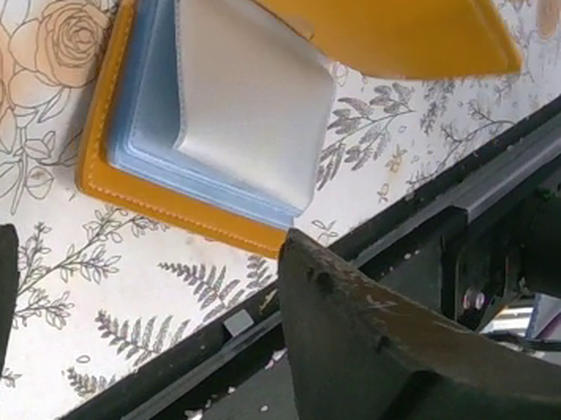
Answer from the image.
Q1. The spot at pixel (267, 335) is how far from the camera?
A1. around 0.299 m

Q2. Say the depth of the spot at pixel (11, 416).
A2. around 0.196 m

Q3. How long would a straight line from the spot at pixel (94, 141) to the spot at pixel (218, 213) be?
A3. around 0.054 m

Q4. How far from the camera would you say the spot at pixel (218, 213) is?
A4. around 0.226 m

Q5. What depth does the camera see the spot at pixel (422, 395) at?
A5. around 0.074 m

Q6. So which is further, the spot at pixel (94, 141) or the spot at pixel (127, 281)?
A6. the spot at pixel (127, 281)

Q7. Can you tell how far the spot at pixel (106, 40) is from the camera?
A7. around 0.194 m

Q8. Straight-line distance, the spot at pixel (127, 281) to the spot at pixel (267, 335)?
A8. around 0.094 m

